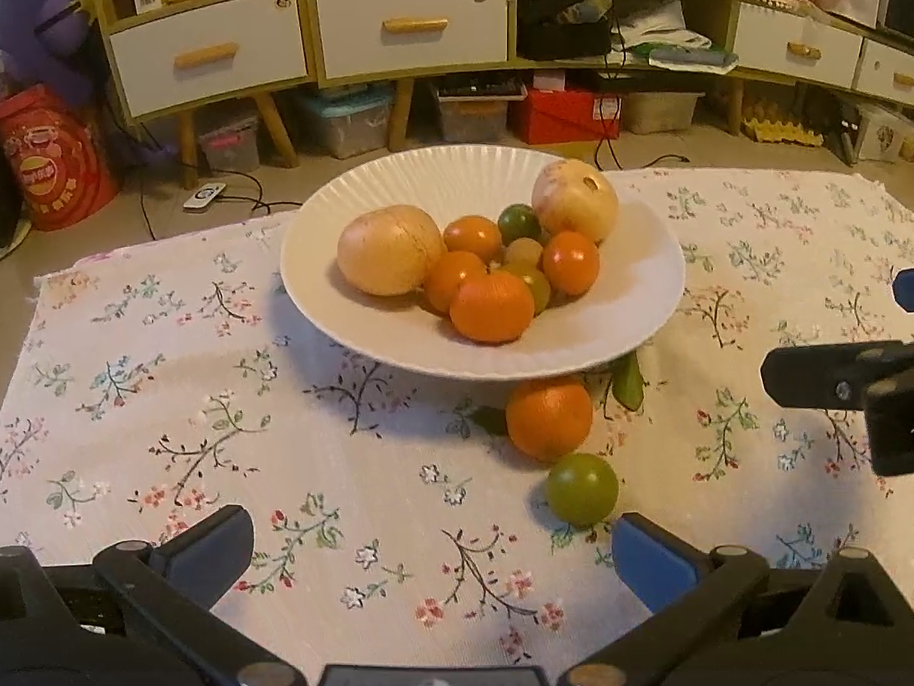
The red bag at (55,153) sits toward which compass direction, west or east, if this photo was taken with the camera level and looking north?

west

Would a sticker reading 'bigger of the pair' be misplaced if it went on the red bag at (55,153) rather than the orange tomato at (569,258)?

no

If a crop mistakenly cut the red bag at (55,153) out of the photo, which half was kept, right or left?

right

